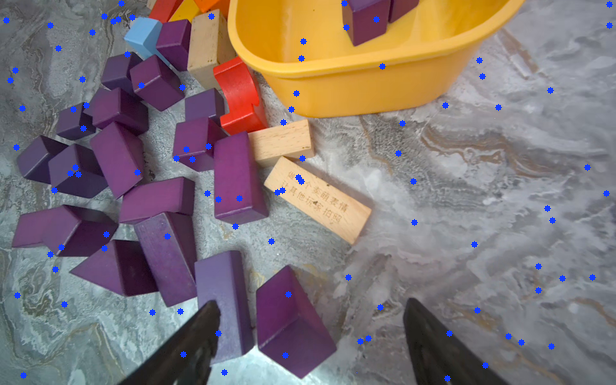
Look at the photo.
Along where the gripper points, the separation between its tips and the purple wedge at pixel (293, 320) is 0.5 inches.
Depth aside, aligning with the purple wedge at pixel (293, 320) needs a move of 0.3 inches left and 0.9 inches down.
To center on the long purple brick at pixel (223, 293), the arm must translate left.
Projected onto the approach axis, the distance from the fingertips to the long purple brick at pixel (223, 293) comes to 1.5 inches.
